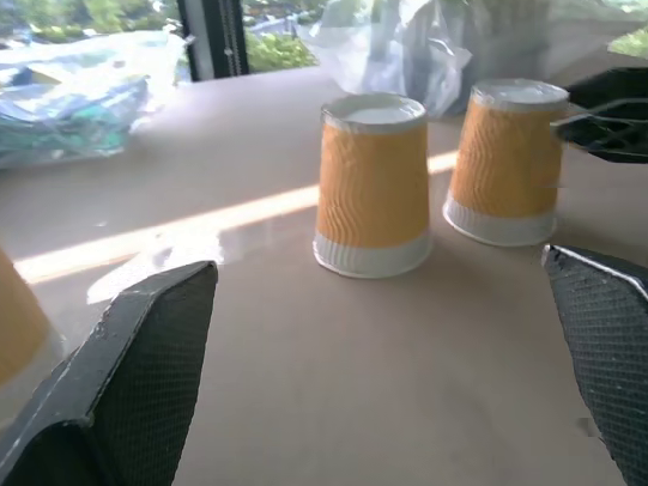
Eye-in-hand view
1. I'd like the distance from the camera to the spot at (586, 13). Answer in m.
about 0.529 m
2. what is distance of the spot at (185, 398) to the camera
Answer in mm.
about 79 mm
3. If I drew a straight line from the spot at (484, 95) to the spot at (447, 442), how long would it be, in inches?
about 7.6 in
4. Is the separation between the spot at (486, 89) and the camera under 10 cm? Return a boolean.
false
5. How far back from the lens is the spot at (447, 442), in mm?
about 173 mm
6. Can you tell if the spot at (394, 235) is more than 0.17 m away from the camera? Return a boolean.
true
